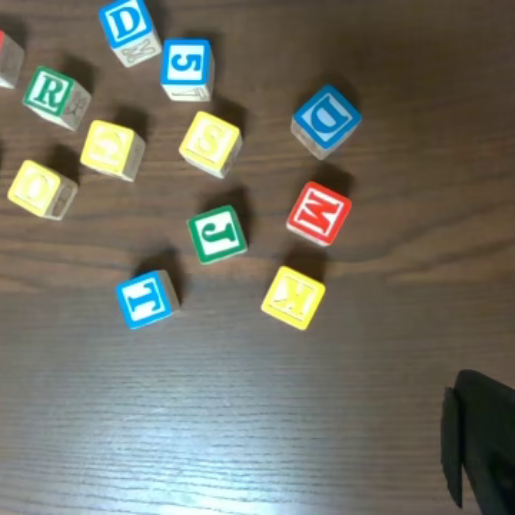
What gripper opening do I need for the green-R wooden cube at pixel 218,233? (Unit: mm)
~31mm
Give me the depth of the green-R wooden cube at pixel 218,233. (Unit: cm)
~29.0cm
